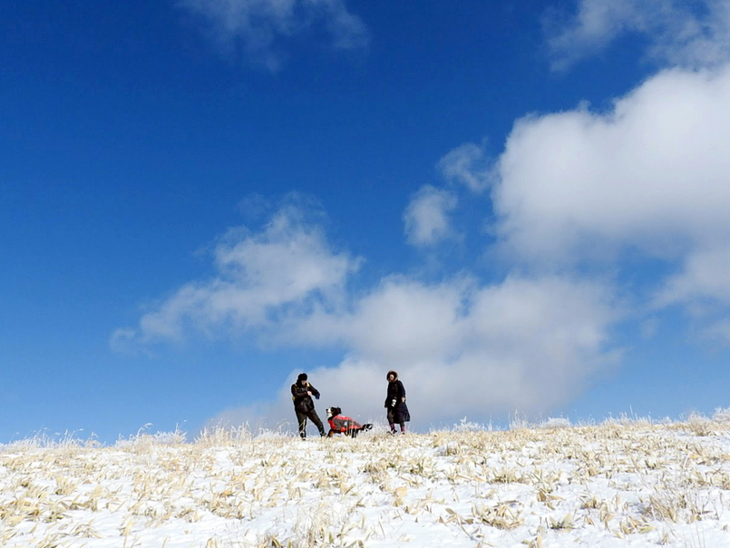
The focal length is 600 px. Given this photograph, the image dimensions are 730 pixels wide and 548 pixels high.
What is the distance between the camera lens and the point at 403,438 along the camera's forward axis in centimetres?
1519

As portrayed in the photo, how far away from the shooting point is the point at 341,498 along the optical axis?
8660 mm

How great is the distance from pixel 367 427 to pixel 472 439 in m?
5.48

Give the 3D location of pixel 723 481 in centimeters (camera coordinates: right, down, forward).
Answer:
(495, 288, 839)

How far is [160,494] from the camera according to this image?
8.97m

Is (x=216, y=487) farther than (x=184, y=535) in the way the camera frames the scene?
Yes

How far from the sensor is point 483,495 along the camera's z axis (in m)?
8.56

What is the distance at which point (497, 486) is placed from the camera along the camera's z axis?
9.01 meters

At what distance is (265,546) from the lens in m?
6.71

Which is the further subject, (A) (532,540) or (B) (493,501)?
(B) (493,501)

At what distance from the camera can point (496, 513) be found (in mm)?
7560

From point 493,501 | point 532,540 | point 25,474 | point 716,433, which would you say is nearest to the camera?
point 532,540

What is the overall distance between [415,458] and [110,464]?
20.0ft

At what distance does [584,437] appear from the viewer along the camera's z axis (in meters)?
13.8

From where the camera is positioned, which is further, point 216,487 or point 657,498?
point 216,487

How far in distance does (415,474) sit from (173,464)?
15.4 ft

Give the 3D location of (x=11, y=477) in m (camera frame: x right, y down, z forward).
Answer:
(-6.16, 3.56, 10.18)

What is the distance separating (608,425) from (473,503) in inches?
399

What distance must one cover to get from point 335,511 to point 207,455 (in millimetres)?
5549

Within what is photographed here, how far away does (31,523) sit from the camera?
7.65m

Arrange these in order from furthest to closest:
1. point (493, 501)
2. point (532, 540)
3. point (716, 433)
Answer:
point (716, 433), point (493, 501), point (532, 540)

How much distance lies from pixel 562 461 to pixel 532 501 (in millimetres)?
2909

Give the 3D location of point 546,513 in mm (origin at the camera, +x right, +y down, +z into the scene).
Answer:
(2317, 3084, 7698)
